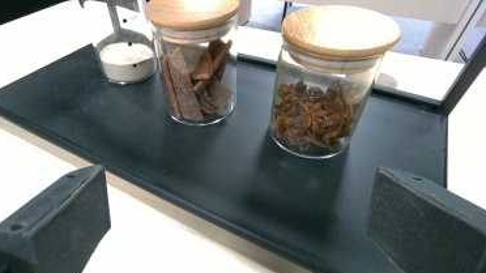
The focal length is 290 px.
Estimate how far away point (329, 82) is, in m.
0.171
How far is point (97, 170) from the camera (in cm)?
7.8
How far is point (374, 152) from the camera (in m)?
0.214
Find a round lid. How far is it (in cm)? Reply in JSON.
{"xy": [336, 32], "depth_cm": 16.5}
